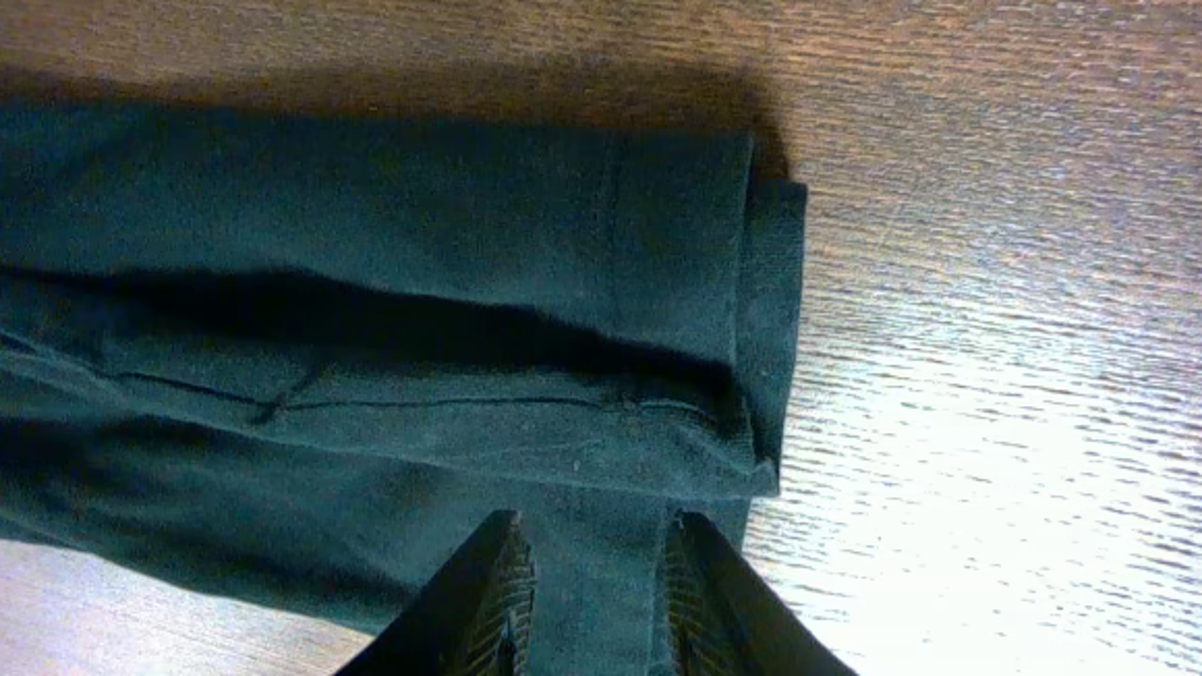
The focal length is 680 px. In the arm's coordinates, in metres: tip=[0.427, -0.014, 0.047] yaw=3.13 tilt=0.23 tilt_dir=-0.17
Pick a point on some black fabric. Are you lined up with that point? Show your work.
Black fabric: pixel (322, 334)
Where the gripper would land: (642, 401)
Gap right in the image ≈ -0.074 m
Gap up in the image ≈ 0.003 m
Image right, in the arm's axes = (cos(yaw), sin(yaw)) = (cos(3.13), sin(3.13)) = (-1.000, 0.012)
Image up, in the arm's axes = (-sin(yaw), cos(yaw)) = (-0.012, -1.000)
Move = gap right × image right + gap up × image up = -0.074 × (-1.000, 0.012) + 0.003 × (-0.012, -1.000) = (0.074, -0.004) m
New position = tip + move = (0.427, -0.014) + (0.074, -0.004) = (0.501, -0.018) m
Length of the move = √(0.074² + (-0.004)²) = 0.074 m
Lined up (within 0.02 m)? 0.074 ≥ 0.02, so no
